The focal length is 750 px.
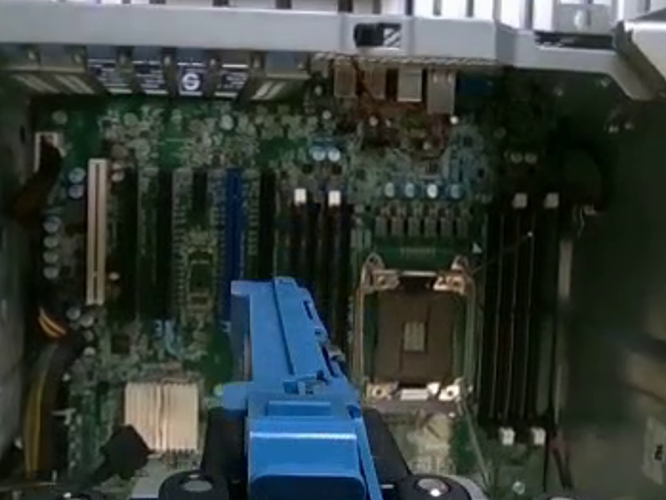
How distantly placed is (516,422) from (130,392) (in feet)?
0.798

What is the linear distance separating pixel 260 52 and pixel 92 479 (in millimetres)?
236

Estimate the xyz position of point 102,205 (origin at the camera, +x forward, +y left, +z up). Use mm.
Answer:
(430, 136, 26)

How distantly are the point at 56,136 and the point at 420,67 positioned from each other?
0.700 ft

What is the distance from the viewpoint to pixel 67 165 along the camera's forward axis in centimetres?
43.2

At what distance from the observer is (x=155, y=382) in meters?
0.457

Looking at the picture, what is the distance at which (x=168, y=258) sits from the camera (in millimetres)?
450

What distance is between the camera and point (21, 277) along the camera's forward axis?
414 mm

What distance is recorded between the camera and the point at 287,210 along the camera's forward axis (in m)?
0.462

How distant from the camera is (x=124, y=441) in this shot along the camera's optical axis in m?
0.405

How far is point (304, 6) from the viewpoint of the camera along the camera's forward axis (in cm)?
47.0

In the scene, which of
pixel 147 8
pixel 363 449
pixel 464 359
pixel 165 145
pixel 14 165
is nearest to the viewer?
pixel 363 449

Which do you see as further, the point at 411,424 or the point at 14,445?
the point at 411,424

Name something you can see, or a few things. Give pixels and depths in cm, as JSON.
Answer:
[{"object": "processor socket", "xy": [413, 331], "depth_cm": 48.6}]

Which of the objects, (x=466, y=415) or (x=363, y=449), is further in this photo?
(x=466, y=415)

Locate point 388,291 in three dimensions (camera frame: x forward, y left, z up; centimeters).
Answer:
(47.9, -3.3, -2.5)

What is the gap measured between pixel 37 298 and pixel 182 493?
1.183 ft

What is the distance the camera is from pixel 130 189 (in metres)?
0.440
